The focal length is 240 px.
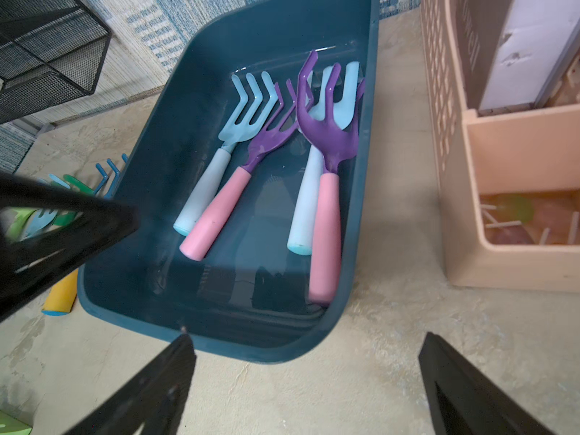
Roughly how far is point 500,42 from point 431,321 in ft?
0.615

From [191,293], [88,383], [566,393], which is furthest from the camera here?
[88,383]

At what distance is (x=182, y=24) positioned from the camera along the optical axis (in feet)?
1.331

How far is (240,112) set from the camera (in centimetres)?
34.2

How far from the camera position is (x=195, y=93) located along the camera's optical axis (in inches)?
13.09

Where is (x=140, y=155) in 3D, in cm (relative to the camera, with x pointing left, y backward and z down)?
(15.7, -27.1, -6.1)

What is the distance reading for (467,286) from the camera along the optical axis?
0.561 feet

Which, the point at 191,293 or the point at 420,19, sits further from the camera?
the point at 420,19

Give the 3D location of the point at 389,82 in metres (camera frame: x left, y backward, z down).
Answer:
(-0.117, -0.278, -0.149)

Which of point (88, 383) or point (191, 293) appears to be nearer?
point (191, 293)

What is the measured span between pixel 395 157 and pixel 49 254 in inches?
10.17

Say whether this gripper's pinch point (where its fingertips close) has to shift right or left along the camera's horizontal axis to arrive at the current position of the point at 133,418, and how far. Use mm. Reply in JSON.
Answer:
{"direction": "left", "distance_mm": 50}

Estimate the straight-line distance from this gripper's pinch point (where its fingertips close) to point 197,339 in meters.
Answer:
0.087

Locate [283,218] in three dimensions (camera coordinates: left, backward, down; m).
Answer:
(0.006, -0.254, 0.000)

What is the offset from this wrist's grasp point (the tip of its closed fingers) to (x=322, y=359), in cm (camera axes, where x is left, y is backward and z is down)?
(-1.8, -9.8, 5.5)

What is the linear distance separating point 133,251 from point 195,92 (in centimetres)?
20.2

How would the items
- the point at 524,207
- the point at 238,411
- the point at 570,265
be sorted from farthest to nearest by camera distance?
the point at 238,411, the point at 524,207, the point at 570,265

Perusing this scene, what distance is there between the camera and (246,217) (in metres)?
0.273

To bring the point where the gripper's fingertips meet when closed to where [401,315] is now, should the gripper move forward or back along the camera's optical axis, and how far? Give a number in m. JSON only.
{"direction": "forward", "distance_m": 0.086}

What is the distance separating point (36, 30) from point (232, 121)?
0.404 m

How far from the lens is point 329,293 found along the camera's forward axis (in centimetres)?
17.8

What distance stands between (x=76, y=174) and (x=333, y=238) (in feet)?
1.672

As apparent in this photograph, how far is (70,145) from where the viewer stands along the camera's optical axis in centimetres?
53.5

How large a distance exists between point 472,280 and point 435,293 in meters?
0.034

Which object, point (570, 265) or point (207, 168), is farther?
point (207, 168)

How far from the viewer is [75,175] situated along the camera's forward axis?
472mm

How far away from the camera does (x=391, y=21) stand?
316mm
